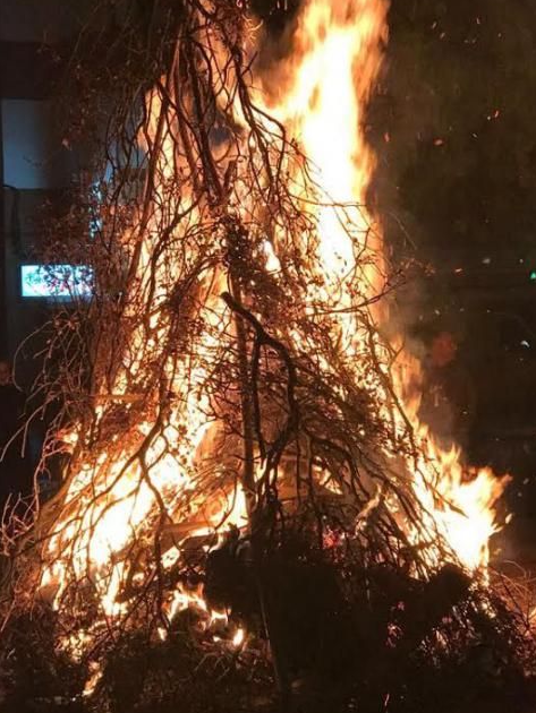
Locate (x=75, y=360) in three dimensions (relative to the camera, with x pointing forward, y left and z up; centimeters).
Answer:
(556, 100, -2)

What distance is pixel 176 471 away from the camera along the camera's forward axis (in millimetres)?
5569

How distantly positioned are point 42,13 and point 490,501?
21198 mm

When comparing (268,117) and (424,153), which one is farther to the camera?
(424,153)

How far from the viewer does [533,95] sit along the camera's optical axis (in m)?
9.54

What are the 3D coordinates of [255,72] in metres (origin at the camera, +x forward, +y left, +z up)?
(6.20, 0.07, 1.64)

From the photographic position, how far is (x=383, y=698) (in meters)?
4.83

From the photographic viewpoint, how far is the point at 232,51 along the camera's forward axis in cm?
546

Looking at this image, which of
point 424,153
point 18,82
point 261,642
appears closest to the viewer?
point 261,642

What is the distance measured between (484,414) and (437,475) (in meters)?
13.3

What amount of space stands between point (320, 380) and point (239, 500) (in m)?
0.78

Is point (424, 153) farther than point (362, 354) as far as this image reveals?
Yes

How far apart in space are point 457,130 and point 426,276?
4.23 metres

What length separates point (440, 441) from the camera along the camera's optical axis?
1006 centimetres

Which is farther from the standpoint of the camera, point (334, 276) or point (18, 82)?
point (18, 82)

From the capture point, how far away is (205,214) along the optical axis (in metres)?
5.34

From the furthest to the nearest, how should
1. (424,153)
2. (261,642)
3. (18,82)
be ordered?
(18,82)
(424,153)
(261,642)

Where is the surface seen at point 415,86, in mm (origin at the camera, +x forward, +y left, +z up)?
(9244, -1262, 2316)

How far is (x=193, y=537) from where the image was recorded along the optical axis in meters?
5.23

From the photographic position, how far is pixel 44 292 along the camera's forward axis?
6316mm

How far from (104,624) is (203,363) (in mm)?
1313

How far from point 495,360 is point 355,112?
14831 millimetres

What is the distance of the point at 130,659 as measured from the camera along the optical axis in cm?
482
